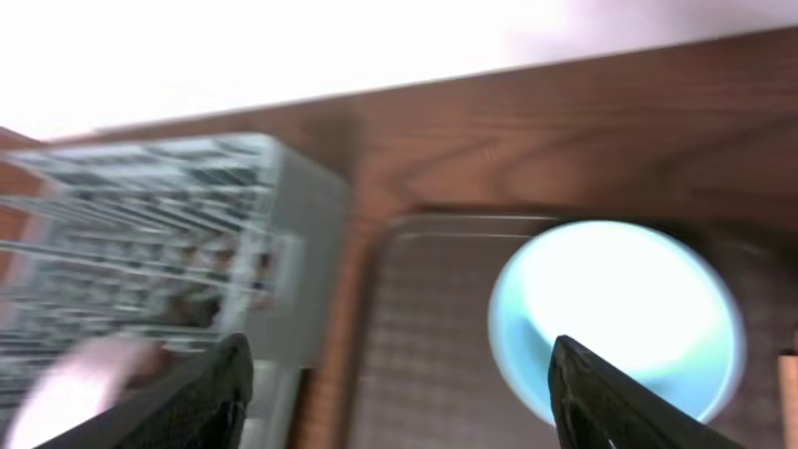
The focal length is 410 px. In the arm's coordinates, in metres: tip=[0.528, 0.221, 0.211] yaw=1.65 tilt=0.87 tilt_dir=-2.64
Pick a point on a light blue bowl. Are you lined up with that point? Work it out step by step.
Light blue bowl: at (696, 384)
Going straight down, the gripper lands at: (521, 370)
Error right in the image ≈ 0.087 m
Error up in the image ≈ -0.007 m
Image right, in the arm's axes = (cos(yaw), sin(yaw)) = (cos(1.65), sin(1.65)) = (-0.079, 0.997)
Image up, in the arm's axes = (-sin(yaw), cos(yaw)) = (-0.997, -0.079)
Move = error right × image right + error up × image up = 0.087 × (-0.079, 0.997) + (-0.007) × (-0.997, -0.079) = (0.000, 0.087) m
Goal = tip + move = (0.528, 0.221) + (0.000, 0.087) = (0.528, 0.308) m
Distance to move = √(0.000² + 0.087²) = 0.087 m
Lined up (within 0.02 m)? 0.087 ≥ 0.02, so no
